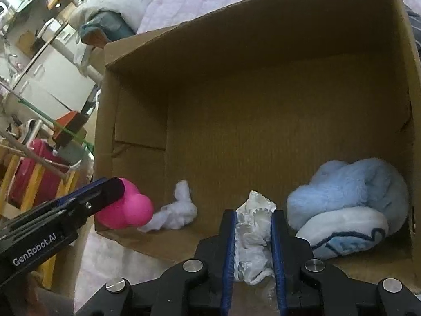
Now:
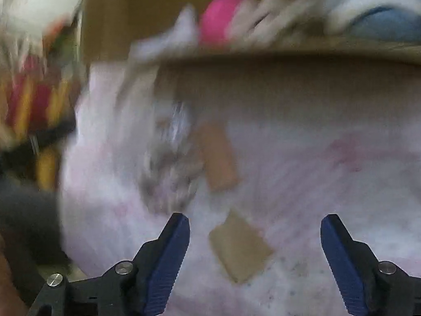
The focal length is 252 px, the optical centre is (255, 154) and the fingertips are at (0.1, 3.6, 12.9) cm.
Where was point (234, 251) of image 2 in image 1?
out of view
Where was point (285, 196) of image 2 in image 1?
out of view
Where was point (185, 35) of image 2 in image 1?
[181, 213]
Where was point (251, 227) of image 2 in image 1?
out of view
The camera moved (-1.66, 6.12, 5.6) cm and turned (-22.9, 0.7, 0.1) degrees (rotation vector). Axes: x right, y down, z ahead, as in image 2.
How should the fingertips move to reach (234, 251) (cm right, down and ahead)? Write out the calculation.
In image 1: out of view, so can't triangulate
Depth by eye ~ 16.6 cm
Right of the camera ~ -1.5 cm
Down from the camera ~ 6.7 cm
Offset = (right, down, depth) - fingertips = (-1.5, 6.7, 16.6) - (0.1, 3.6, 12.9) = (-1.6, 3.1, 3.7) cm
Between the fingers? no
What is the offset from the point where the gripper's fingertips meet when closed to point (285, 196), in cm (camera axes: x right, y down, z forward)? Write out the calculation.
In image 1: out of view, so can't triangulate
Depth by eye ~ 16.4 cm
Right of the camera = (x - centre x) * depth / focal length = (285 - 255) * 16.4 / 252 = 2.0 cm
Down from the camera = (y - centre y) * depth / focal length = (196 - 154) * 16.4 / 252 = 2.7 cm
Offset = (right, down, depth) - fingertips = (2.0, 2.7, 16.4) - (0.1, 3.6, 12.9) = (1.9, -0.9, 3.5) cm
Between the fingers? no
